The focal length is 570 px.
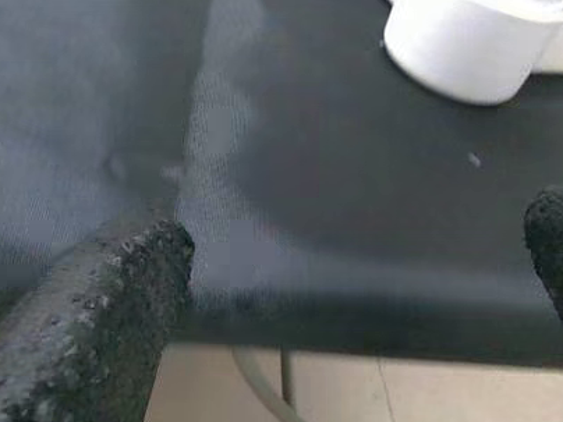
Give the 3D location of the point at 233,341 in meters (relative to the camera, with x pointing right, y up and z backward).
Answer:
(-0.011, -0.031, -0.137)

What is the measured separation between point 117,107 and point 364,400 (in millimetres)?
760

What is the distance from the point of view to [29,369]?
0.059m

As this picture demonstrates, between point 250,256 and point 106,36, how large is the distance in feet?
0.286

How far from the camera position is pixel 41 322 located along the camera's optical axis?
6.4 centimetres

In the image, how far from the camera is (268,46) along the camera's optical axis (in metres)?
0.196

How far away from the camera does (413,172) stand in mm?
174

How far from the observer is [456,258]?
15.5 centimetres

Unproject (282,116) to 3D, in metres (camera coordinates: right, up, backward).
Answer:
(0.000, 0.030, -0.175)

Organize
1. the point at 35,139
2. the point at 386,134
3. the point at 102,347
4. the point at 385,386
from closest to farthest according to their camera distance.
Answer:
the point at 102,347
the point at 35,139
the point at 386,134
the point at 385,386

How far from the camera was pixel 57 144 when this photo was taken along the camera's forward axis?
0.477ft

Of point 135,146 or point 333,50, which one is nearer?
point 135,146

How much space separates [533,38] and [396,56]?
0.166 ft

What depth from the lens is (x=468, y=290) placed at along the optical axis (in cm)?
15.3

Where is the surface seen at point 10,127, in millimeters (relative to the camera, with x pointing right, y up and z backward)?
(-68, 21, -144)

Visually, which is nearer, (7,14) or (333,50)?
(7,14)

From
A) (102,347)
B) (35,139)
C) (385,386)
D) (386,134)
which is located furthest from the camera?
(385,386)

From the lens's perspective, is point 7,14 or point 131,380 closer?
point 131,380

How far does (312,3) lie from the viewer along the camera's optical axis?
22.4 cm

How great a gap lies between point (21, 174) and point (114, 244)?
7.0cm

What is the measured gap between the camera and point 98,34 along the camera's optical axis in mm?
175

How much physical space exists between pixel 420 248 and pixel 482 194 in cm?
3.8

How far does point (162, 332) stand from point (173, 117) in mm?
87
